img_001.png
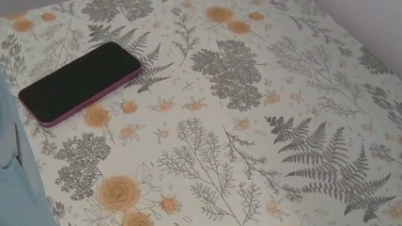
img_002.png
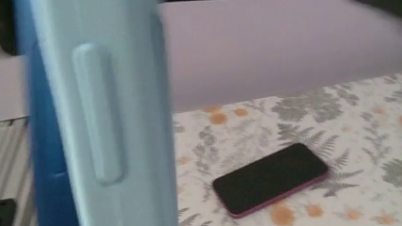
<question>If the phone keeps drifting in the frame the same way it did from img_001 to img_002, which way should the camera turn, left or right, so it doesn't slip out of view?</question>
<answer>right</answer>
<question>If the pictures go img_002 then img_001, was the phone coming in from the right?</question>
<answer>yes</answer>
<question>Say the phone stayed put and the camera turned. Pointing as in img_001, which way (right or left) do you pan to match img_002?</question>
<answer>left</answer>
